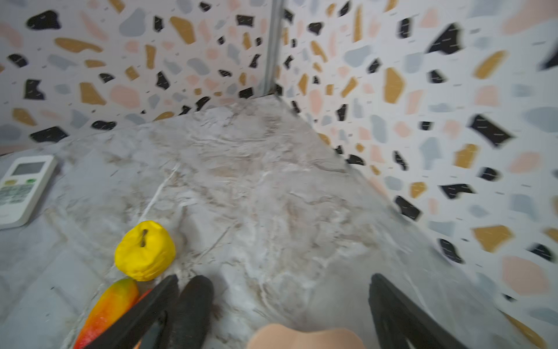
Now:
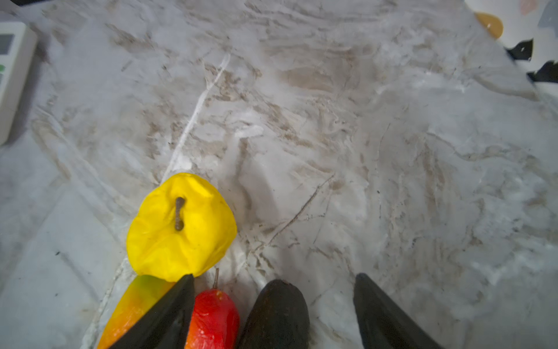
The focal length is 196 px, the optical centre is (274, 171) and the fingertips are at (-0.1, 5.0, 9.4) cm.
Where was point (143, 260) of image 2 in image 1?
[123, 260]
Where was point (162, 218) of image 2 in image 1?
[135, 240]
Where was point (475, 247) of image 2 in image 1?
[315, 249]
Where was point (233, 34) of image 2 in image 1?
[182, 152]
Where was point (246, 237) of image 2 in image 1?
[182, 261]
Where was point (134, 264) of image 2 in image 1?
[118, 263]
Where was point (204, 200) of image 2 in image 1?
[157, 230]
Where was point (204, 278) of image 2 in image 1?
[152, 282]
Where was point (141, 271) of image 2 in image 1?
[121, 266]
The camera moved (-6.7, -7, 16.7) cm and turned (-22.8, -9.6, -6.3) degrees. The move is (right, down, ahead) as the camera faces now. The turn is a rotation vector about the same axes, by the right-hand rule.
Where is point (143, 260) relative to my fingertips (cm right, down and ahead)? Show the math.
In image 1: (123, 260)
Lens distortion: small
Corrected for the turn = (123, 260) rotated by (22.8, 9.6, 6.3) degrees = (175, 160)
Shift in y = 160 - 260 = -100 px
Pixels from centre = 160 - 171 = -11 px
Depth = (focal length · move down - pixels from centre · move ahead) / shift = (196 · (-7) - (-11) · 16.7) / (-100) = (-1372 - (-183.7)) / (-100) = -1188.3 / (-100) = 11.9 cm
Right of the camera ≈ -8.0 cm
Down from the camera ≈ 5.1 cm
From the fingertips = (right, down, depth) - fingertips = (-8.0, 5.1, 11.9) - (-0.1, 5.0, 9.4) = (-7.9, 0.1, 2.5) cm
Between the fingers? no
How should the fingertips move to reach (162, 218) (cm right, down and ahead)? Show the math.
In image 1: (135, 240)
Lens distortion: small
Corrected for the turn = (135, 240) rotated by (22.8, 9.6, 6.3) degrees = (182, 145)
Shift in y = 145 - 218 = -73 px
Pixels from centre = 145 - 171 = -26 px
Depth = (focal length · move down - pixels from centre · move ahead) / shift = (196 · (-7) - (-26) · 16.7) / (-73) = (-1372 - (-434.2)) / (-73) = -937.8 / (-73) = 12.8 cm
Right of the camera ≈ -7.3 cm
Down from the camera ≈ 2.9 cm
From the fingertips = (right, down, depth) - fingertips = (-7.3, 2.9, 12.8) - (-0.1, 5.0, 9.4) = (-7.2, -2.1, 3.4) cm
Between the fingers? no
